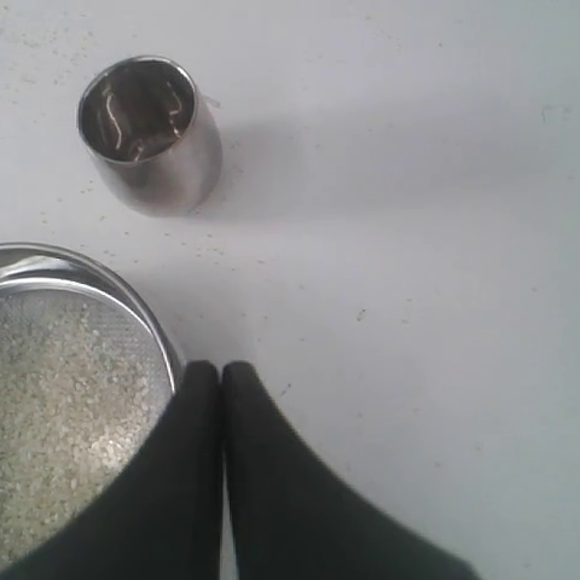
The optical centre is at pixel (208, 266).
Q: If the camera's axes are x right, y down, z forward, what are the coordinates of the sieve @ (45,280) relative to the camera, in inches?
A: -3.9, 0.3, 14.2
Q: in camera coordinates (x right, y down, z forward), what is the position of the cup? use inches.
A: -1.5, -3.3, 14.0
